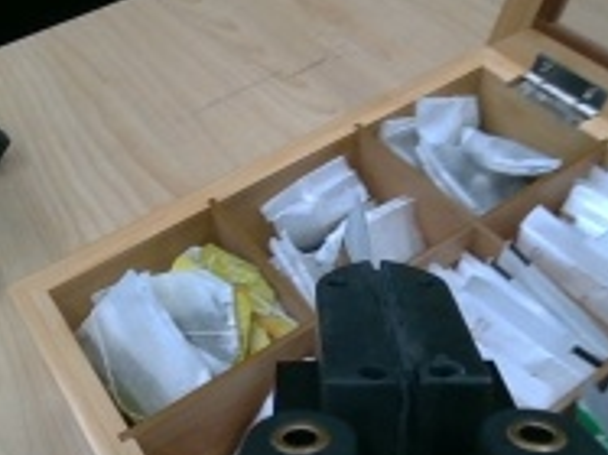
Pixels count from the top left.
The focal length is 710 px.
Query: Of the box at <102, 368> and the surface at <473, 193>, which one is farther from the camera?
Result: the surface at <473, 193>
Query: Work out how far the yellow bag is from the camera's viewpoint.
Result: 249 millimeters, roughly.
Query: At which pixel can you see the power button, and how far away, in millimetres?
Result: I can't spot any power button.
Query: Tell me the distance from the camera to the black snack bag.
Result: This photo doesn't show any black snack bag.
